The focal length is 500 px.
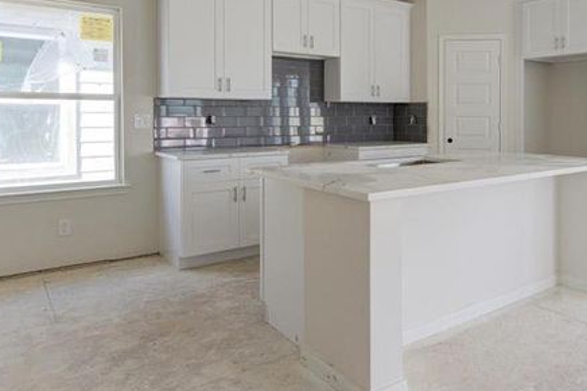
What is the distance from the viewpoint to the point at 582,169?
281 centimetres

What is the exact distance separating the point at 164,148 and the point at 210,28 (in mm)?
1126

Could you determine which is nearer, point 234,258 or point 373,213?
point 373,213

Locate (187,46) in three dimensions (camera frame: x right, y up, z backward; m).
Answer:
(-0.85, 1.27, -4.26)

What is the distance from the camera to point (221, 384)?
2.51 metres

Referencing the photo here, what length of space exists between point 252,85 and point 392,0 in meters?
1.90

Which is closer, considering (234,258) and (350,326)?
(350,326)

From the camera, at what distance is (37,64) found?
13.7 feet

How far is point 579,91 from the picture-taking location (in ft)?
15.9

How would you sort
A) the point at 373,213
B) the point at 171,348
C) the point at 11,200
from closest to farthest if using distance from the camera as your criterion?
the point at 373,213, the point at 171,348, the point at 11,200

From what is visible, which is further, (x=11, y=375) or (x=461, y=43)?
(x=461, y=43)

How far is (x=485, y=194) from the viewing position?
2.86 metres

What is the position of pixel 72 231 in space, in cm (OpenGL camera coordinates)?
(-169, -23, -443)

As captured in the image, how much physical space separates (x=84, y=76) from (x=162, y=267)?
1665 mm

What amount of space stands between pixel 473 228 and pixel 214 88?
2602 millimetres

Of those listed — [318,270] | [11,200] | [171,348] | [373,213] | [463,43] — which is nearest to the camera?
[373,213]

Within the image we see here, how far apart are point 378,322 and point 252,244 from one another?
249 cm

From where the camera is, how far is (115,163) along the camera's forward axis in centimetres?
453

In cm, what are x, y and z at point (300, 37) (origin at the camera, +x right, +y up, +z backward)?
(9, 155, -474)

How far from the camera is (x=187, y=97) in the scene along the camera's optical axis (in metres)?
4.48

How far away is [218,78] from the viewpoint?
445 cm

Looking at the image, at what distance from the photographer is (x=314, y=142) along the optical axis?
527cm

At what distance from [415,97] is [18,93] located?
11.9ft
